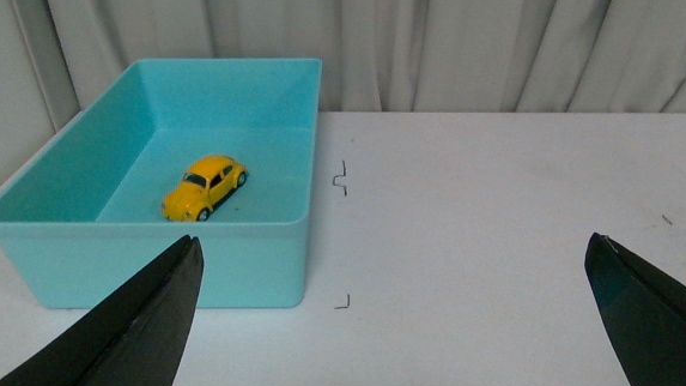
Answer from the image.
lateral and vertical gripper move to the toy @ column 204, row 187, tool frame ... Left 141 millimetres, down 198 millimetres.
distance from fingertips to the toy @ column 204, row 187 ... 380 millimetres.
